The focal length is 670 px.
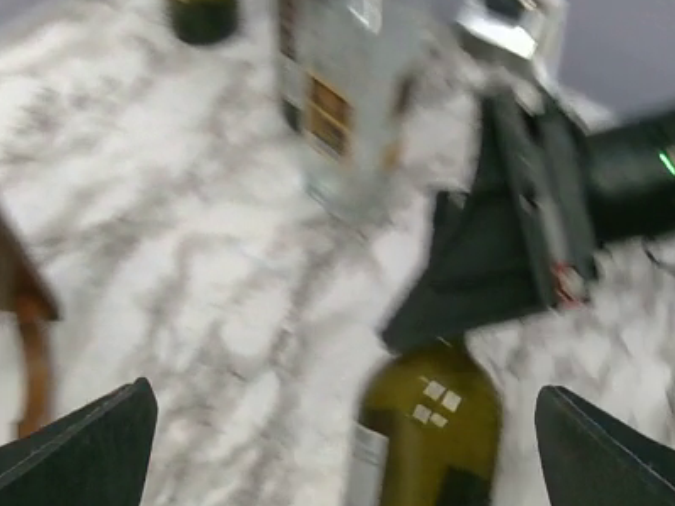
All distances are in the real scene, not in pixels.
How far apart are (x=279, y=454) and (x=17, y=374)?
193 mm

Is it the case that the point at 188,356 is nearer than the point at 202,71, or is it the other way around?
the point at 188,356

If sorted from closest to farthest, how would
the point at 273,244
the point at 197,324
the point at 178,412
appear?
the point at 178,412 < the point at 197,324 < the point at 273,244

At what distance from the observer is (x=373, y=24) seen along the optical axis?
0.40m

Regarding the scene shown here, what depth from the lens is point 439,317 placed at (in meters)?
0.30

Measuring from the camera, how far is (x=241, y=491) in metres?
0.43

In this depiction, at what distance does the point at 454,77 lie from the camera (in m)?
0.66

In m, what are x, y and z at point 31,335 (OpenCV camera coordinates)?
(-0.204, 0.056, 0.449)

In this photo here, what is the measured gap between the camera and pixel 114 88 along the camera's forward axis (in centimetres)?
63.0

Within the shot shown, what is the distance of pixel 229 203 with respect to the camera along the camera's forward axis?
562mm

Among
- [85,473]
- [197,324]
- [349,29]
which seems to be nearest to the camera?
[85,473]

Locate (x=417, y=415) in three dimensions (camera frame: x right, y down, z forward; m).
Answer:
(0.036, 0.074, 0.296)

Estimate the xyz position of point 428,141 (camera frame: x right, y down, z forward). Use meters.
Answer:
(0.084, -0.101, 0.614)

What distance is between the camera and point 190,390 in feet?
1.53

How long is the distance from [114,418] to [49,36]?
0.63m

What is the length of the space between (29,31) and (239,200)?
0.29m

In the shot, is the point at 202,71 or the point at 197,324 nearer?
the point at 197,324

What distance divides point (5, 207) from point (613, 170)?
1.539 ft

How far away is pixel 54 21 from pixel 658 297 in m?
0.61

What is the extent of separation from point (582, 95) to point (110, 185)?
0.46 metres

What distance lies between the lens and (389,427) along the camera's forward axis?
0.30 m

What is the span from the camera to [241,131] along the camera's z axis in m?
0.61

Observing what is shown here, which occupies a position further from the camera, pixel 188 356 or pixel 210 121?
pixel 210 121
